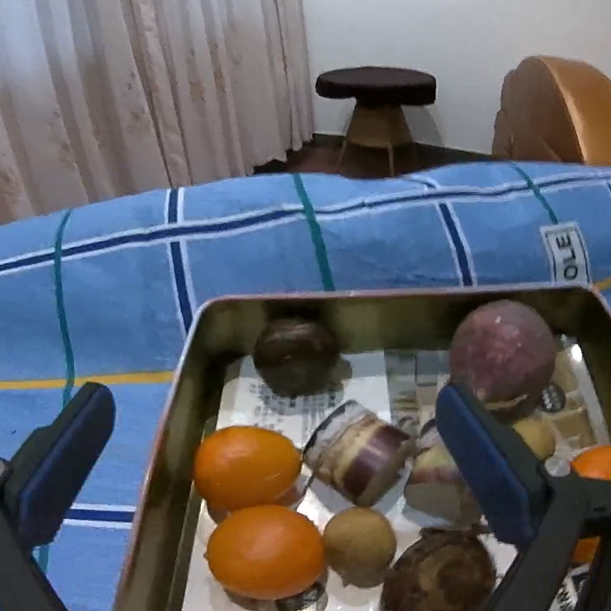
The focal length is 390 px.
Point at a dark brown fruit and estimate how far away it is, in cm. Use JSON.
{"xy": [296, 365], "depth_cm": 16.5}
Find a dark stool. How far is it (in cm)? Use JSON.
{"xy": [374, 86], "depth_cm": 157.4}
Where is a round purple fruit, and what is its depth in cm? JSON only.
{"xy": [502, 352], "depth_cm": 13.4}
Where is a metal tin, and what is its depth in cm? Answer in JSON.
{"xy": [165, 431], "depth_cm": 12.3}
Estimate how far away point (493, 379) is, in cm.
13.5
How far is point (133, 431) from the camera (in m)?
0.174
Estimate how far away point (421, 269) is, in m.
0.196
